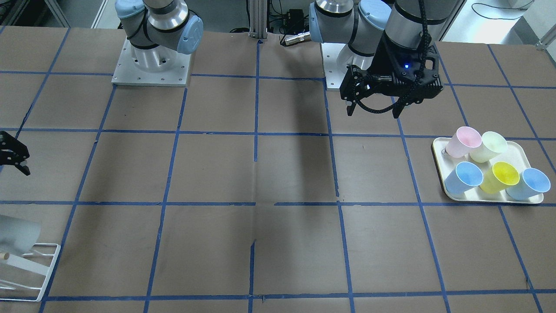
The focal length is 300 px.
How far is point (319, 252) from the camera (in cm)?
79.5
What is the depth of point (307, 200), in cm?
86.4
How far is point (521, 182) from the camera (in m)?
0.845
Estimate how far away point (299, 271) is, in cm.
76.6
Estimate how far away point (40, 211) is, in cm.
80.9
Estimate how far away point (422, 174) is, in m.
0.921
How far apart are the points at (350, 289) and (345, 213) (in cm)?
19.9
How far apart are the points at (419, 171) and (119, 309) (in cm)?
88.9
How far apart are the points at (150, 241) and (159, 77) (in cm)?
56.7
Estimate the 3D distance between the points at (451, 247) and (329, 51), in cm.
78.1
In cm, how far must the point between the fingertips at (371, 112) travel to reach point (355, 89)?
6.8
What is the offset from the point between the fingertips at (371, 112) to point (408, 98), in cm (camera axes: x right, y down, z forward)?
5.3, -1.8, -4.9
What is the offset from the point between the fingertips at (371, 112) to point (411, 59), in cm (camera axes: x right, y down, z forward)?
0.8, -5.3, -16.2
